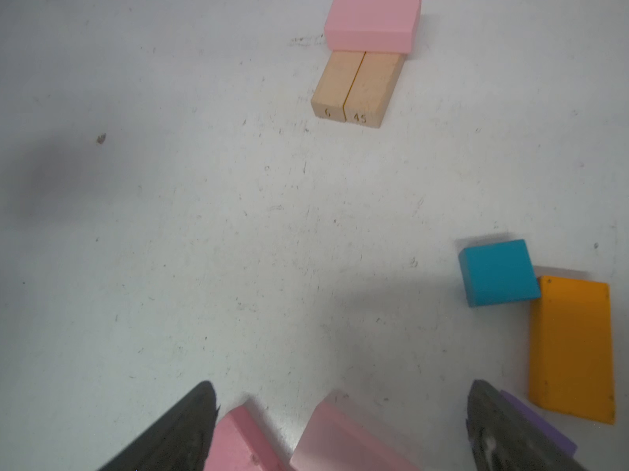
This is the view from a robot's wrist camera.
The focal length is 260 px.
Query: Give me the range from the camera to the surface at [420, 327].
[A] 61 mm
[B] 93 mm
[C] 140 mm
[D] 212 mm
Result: C
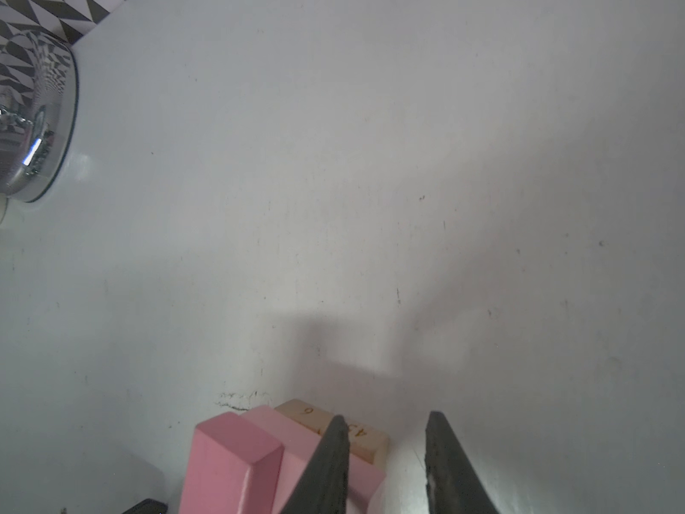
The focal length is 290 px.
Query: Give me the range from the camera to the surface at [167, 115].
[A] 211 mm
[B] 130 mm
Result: A
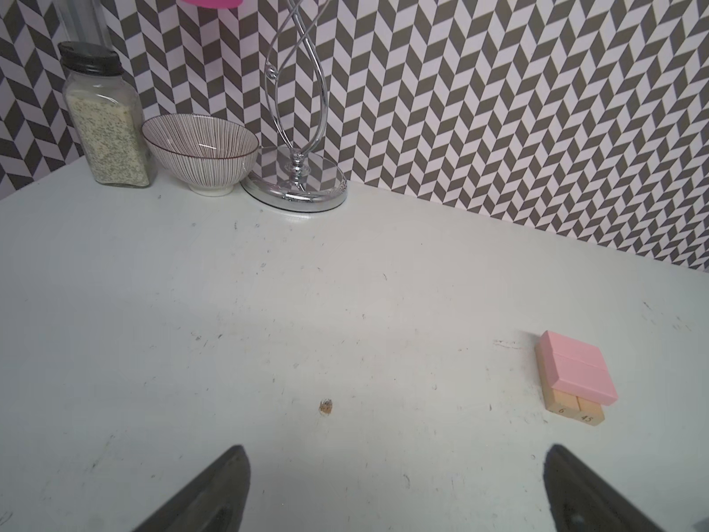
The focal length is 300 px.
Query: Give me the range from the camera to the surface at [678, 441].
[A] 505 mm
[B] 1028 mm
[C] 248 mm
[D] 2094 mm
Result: C
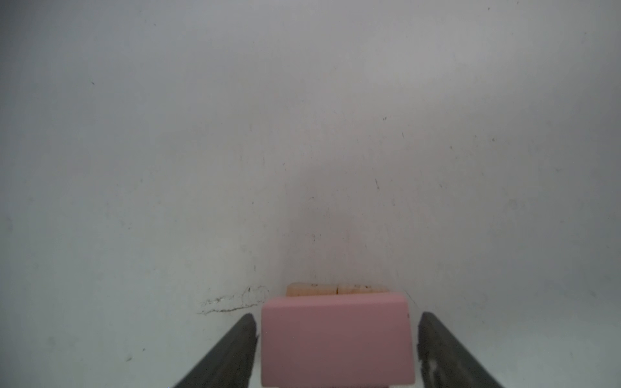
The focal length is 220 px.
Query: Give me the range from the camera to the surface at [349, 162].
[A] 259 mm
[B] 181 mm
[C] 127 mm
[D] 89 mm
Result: C
